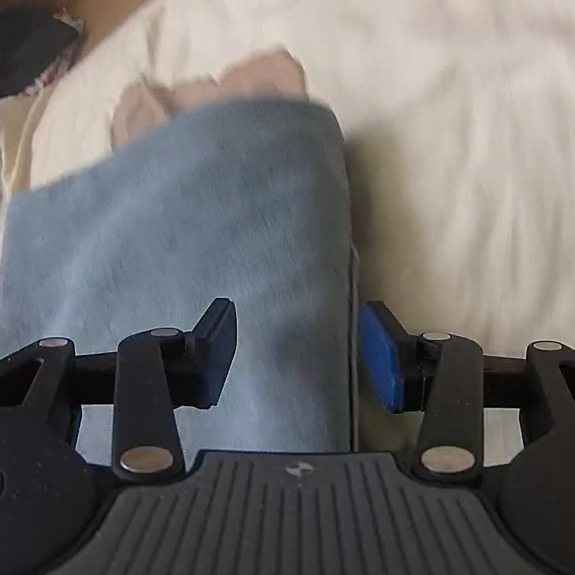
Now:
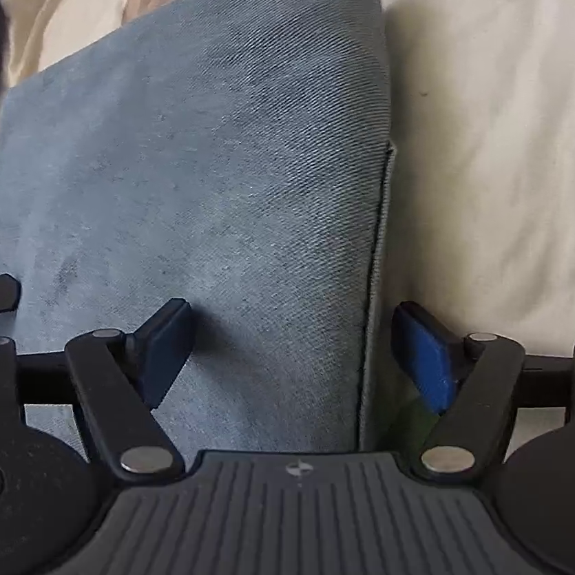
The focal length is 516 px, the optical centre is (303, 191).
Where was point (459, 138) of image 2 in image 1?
[414, 247]
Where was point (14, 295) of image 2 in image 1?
hidden
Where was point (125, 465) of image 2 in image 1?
on the gripper
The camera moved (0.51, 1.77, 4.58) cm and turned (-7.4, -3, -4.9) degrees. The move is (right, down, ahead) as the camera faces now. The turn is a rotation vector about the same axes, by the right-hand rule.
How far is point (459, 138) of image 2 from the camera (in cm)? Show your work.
Same point in image 1: (414, 247)
Lens distortion: too large to triangulate
Depth ≈ 16.0 cm
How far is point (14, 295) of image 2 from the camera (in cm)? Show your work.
Same point in image 1: hidden, so can't triangulate
Depth ≈ 21.5 cm
